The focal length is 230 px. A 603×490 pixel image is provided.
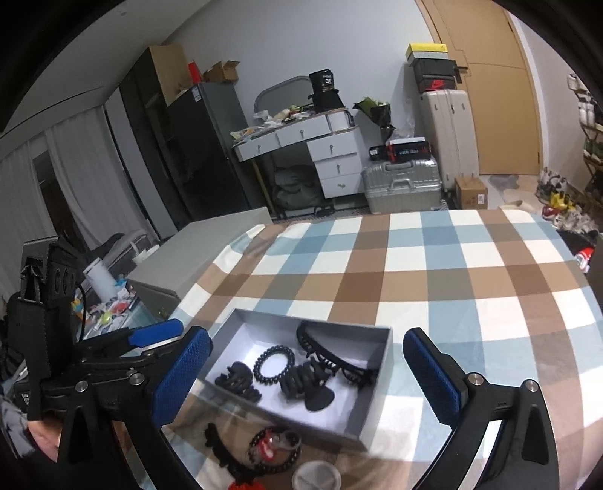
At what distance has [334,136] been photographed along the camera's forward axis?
1410 mm

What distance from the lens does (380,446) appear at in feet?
0.47

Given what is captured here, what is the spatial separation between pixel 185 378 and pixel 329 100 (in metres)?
1.70

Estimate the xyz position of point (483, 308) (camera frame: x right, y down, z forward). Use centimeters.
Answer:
(20.8, 5.6, 21.3)

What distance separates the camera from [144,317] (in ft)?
2.31

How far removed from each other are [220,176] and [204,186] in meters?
0.28

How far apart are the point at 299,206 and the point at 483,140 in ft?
5.72

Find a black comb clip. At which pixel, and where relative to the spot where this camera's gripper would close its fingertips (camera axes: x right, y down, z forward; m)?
(219, 445), offset (-0.091, 0.149, 0.038)

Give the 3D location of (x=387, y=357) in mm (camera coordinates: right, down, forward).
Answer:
(63, 76, 165)

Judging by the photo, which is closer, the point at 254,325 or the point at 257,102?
the point at 254,325

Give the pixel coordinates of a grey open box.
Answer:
[381, 351]

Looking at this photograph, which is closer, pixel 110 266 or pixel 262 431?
pixel 262 431

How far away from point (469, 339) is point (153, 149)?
9.629 ft

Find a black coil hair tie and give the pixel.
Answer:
[274, 360]

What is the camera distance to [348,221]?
50.4 centimetres

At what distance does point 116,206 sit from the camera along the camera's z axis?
2.31 m

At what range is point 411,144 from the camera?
1083 millimetres

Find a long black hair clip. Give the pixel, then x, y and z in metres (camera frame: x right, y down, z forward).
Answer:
(332, 356), at (0.024, 0.094, 0.215)

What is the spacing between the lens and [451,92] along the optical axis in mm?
913

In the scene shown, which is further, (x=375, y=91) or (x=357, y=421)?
(x=375, y=91)

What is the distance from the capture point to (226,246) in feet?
1.67

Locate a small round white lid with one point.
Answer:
(315, 477)
